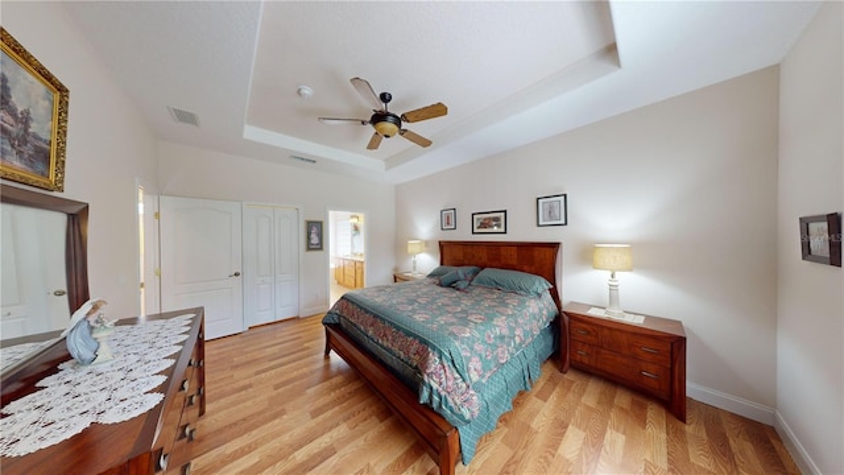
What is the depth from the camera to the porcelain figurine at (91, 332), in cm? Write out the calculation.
Opposite edges: (88, 300), (88, 365)
True span across the view ≈ 27.7 cm
Span in pixels = 365 - 300 = 65 px
Focal length ≈ 250 px
Depth = focal length * true span / span in pixels = 250 * 27.7 / 65 = 106.5 cm
